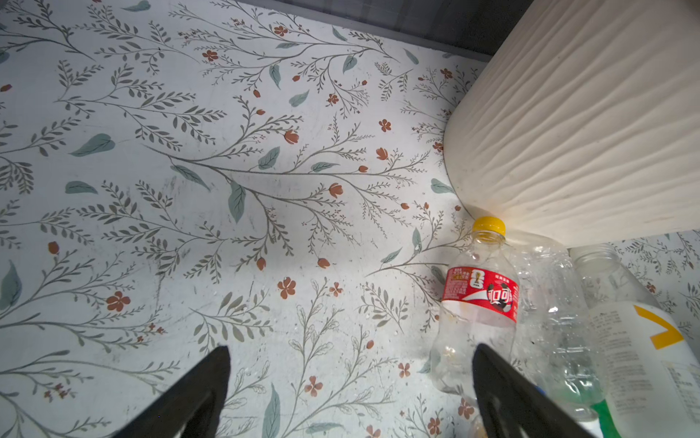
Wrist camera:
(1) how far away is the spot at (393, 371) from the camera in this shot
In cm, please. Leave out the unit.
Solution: 22.5
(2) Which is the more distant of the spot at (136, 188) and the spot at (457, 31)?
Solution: spot at (457, 31)
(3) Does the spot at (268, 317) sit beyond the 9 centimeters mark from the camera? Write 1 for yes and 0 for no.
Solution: 1
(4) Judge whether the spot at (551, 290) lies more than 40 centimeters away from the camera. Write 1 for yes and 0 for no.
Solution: 0
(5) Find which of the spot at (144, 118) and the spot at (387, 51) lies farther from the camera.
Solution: spot at (387, 51)
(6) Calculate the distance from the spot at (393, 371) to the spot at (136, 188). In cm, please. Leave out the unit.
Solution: 27.7
